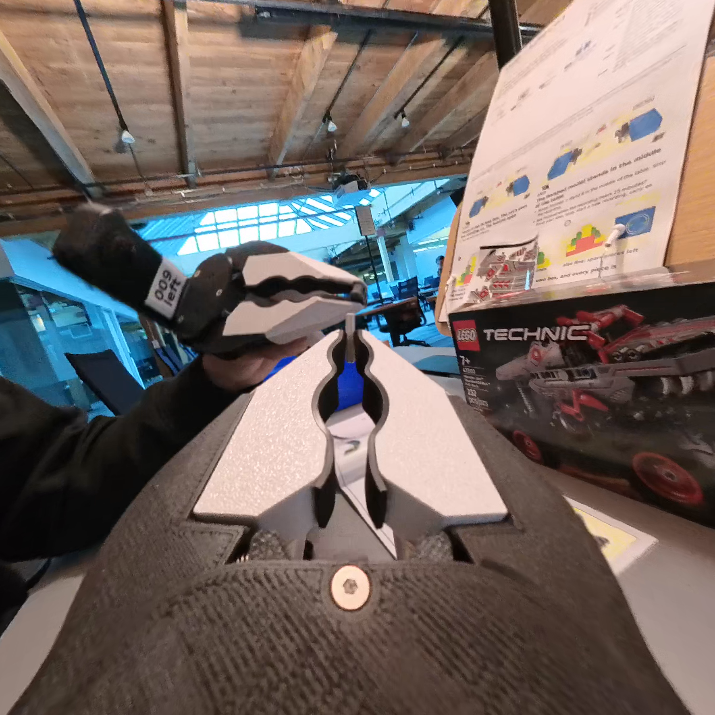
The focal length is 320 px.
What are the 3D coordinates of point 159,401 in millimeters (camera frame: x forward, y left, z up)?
(327, 204, -45)

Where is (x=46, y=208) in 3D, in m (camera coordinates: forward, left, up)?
(4.019, 3.913, 1.863)

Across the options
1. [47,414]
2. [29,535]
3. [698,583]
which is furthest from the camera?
[47,414]

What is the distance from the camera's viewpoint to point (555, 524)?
0.206ft

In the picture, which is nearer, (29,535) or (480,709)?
(480,709)

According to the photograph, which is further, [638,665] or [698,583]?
[698,583]

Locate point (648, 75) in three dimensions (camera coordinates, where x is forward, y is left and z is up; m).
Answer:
(0.316, -0.273, 0.265)

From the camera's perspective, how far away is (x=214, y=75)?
330.5cm

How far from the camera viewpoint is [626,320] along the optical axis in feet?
0.634

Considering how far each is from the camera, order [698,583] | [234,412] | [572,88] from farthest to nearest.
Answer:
[572,88] → [698,583] → [234,412]

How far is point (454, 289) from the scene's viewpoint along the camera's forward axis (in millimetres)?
514

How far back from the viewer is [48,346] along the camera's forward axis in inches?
172.90

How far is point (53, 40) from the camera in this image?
250.4cm

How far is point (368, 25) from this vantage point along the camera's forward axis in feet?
8.937

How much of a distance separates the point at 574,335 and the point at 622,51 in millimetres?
352

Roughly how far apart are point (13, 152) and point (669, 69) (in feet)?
17.223

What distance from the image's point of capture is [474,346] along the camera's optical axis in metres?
0.309

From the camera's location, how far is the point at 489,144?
511 mm

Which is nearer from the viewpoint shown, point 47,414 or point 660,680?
point 660,680

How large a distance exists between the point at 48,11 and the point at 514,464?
13.232 feet

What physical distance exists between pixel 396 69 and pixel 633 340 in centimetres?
508.9

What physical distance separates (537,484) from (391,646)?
0.045 m

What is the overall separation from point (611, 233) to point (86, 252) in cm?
42.0
